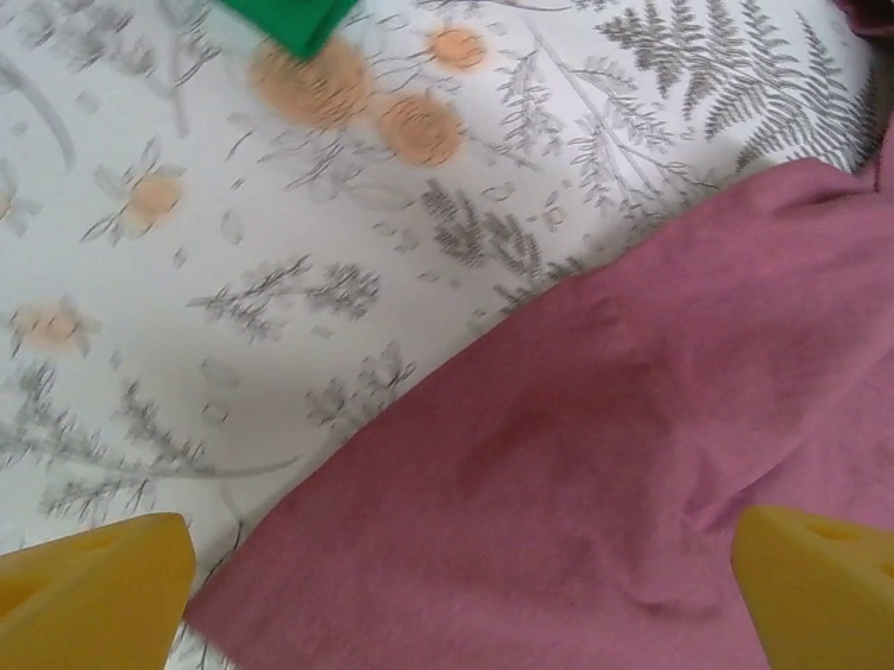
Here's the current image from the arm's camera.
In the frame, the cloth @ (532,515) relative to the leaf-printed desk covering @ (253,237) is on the right.
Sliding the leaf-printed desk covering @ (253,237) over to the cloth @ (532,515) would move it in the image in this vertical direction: down.
